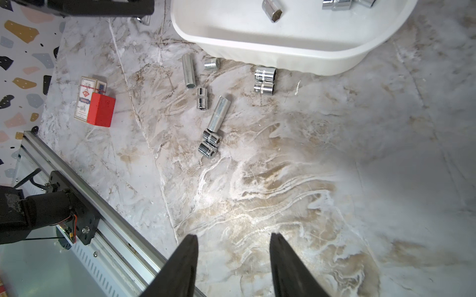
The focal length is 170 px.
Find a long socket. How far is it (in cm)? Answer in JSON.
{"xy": [223, 103], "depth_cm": 23.8}
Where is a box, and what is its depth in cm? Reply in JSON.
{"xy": [91, 86], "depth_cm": 35.0}
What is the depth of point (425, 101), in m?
0.167
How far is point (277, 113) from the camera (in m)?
0.223
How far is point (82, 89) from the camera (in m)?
0.363
